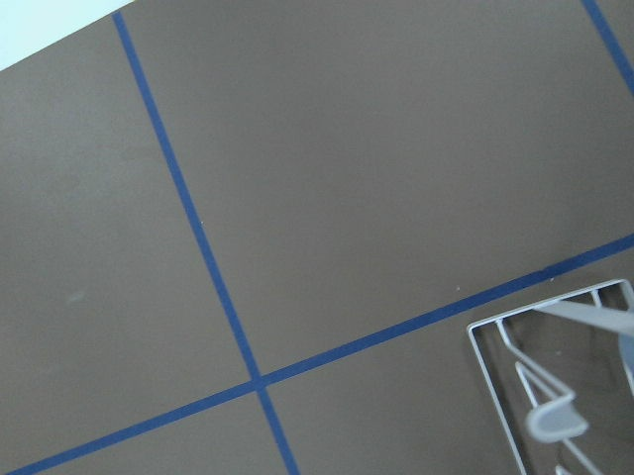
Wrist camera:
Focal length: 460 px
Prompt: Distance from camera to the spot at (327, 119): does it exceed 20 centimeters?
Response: Yes.

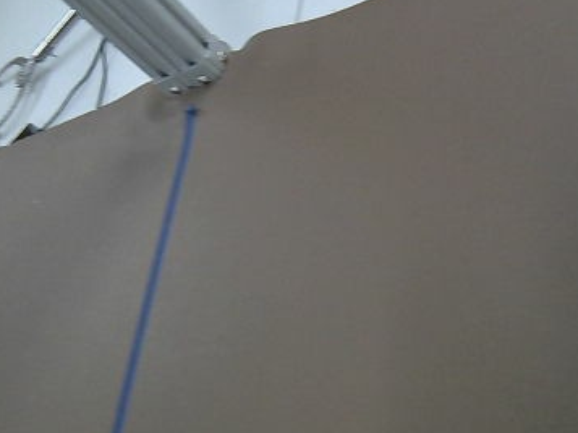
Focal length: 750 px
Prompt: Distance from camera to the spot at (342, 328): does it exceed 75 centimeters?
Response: No.

